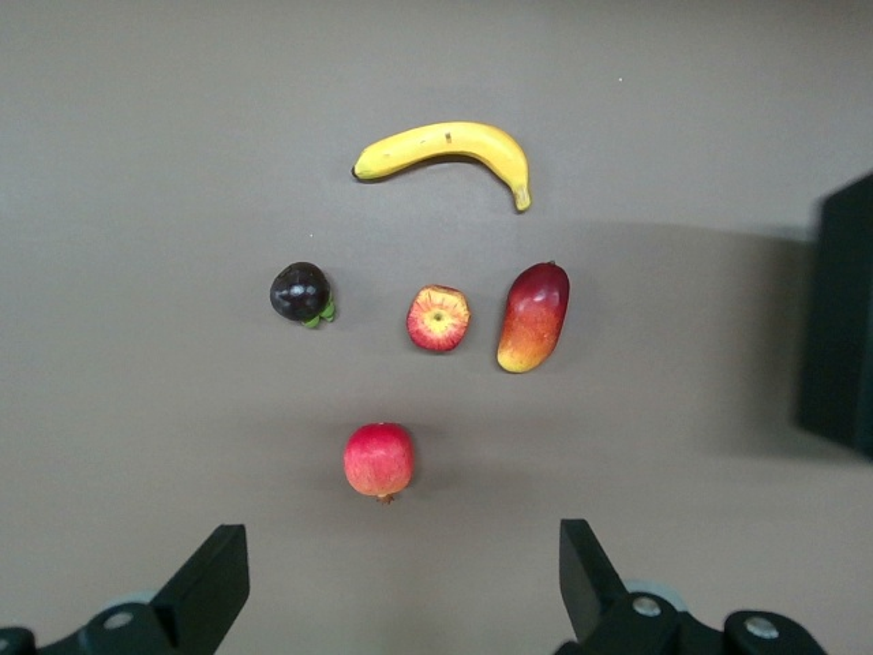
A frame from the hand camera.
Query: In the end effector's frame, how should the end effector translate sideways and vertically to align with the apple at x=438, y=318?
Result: Right 0.007 meters, up 0.044 meters.
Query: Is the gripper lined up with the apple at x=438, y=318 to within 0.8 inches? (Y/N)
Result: N.
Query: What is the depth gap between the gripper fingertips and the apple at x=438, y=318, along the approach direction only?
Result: 0.376 meters.
